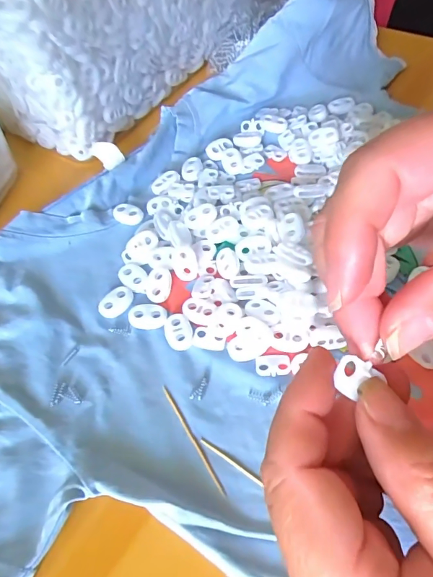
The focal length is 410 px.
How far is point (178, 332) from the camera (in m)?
0.232
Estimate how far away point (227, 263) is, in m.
0.250
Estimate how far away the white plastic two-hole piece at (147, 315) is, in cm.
24.1
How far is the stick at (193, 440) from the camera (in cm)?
20.3
